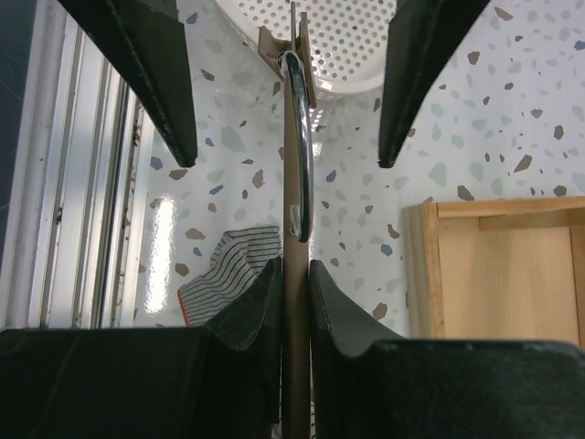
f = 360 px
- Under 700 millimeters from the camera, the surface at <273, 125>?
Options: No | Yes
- Yes
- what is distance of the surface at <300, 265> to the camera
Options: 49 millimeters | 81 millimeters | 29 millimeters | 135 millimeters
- 135 millimeters
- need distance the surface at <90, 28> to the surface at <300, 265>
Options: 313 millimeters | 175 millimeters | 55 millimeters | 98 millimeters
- 98 millimeters
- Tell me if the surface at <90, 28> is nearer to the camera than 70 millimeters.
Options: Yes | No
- No
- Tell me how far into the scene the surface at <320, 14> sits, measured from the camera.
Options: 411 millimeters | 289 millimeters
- 411 millimeters
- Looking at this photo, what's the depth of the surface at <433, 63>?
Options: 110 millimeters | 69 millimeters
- 110 millimeters
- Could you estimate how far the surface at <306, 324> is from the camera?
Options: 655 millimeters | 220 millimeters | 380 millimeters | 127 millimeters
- 127 millimeters
